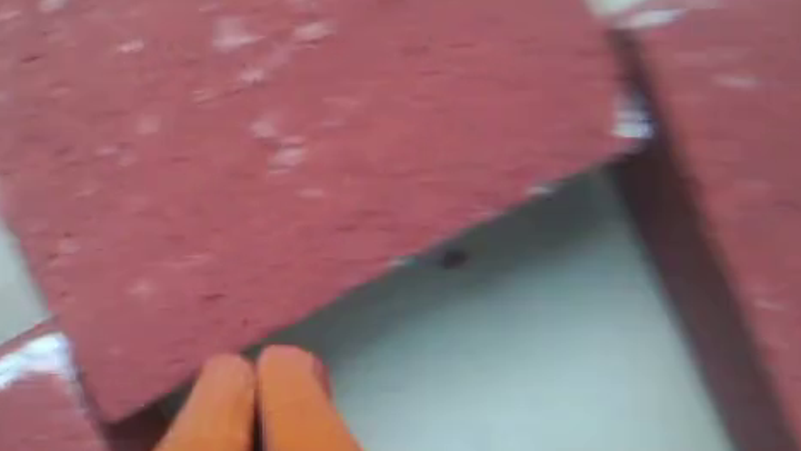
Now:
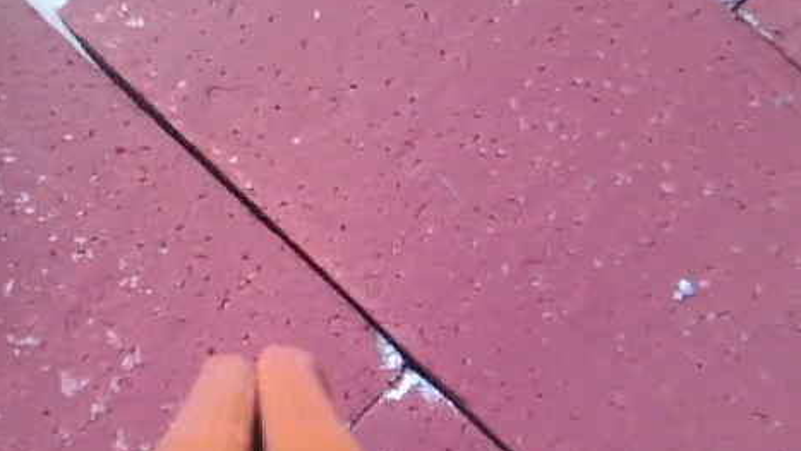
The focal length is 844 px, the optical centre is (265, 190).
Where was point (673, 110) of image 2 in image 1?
out of view
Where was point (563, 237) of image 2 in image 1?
out of view
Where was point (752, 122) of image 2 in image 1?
out of view
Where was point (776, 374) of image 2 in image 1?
out of view
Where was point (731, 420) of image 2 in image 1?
out of view
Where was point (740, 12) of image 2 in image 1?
out of view
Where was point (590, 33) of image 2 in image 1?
out of view
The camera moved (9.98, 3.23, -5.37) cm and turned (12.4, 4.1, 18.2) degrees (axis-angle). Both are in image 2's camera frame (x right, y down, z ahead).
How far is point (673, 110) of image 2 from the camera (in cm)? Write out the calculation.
Same point in image 1: out of view, so can't triangulate
Depth ~ 21.3 cm
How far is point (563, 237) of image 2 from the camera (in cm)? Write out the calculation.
Same point in image 1: out of view, so can't triangulate
Depth ~ 21.1 cm
